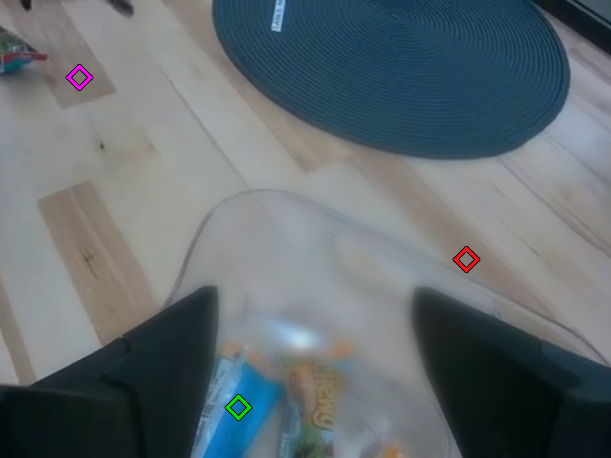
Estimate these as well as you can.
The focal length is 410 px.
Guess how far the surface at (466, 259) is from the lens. 30.6 cm
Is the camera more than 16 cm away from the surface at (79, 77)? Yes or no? yes
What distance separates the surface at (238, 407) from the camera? 20.3 cm
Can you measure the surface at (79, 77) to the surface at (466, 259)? 34.1 cm
